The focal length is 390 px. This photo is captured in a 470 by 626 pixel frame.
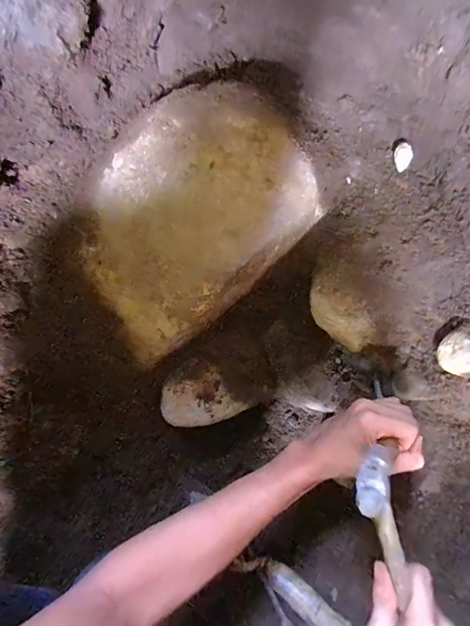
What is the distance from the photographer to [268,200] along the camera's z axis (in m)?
0.367

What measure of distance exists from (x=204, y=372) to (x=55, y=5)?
1.329 feet

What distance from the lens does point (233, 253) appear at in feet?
1.305

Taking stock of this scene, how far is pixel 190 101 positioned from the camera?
0.380 metres

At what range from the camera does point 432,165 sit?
17.62 inches

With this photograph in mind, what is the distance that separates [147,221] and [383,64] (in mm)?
307

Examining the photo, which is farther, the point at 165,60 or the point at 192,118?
the point at 165,60

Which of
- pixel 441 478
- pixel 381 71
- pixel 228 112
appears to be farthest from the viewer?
pixel 441 478

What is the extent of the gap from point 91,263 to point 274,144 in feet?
0.939

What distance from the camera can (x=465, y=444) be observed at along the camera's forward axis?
49.5 centimetres

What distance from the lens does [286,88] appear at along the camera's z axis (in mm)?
448

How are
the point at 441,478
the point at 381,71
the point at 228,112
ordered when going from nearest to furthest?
the point at 228,112, the point at 381,71, the point at 441,478

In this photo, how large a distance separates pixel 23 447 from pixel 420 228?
559 millimetres

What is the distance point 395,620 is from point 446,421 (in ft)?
0.791

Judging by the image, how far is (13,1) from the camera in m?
0.320

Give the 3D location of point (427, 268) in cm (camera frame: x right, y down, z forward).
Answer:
(21.5, -4.9, 43.1)

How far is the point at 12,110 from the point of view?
14.68 inches

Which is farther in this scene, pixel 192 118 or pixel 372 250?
pixel 372 250

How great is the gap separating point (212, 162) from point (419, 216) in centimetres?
25.0

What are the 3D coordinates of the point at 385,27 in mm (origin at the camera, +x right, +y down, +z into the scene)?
(152, -288, 390)

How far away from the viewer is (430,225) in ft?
1.453

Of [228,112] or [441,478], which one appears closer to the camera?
[228,112]

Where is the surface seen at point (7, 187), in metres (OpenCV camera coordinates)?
(-0.277, -0.153, 0.471)
